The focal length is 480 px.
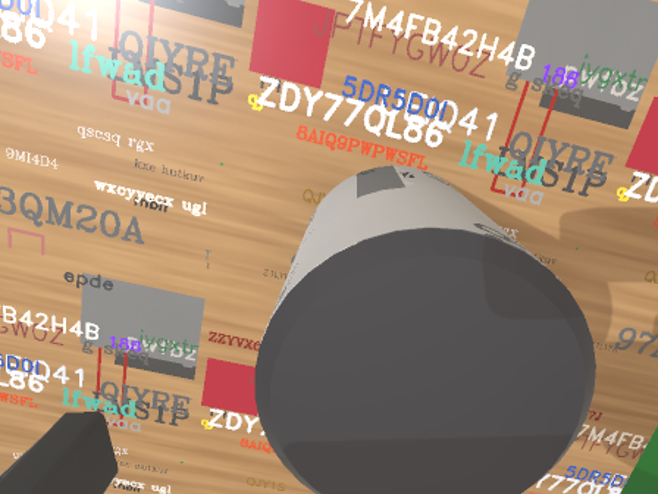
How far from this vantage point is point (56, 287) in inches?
8.48

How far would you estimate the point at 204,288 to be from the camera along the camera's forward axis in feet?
0.694

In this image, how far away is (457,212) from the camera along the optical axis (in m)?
0.109

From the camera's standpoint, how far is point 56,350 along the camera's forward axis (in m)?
0.224

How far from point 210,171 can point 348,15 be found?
7.8cm

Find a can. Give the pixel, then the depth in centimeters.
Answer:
[419,356], 9.4 centimeters

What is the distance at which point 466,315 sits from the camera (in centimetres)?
9.1

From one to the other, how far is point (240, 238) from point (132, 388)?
0.093m

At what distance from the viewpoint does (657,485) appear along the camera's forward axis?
982mm

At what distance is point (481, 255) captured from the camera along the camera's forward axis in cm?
8.8

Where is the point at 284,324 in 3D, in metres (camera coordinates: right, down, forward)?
(-0.009, 0.016, 0.095)

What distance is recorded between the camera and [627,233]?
194 millimetres

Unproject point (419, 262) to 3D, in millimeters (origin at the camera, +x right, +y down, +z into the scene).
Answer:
(17, 3, 88)

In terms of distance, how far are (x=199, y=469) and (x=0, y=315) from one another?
11.7 cm
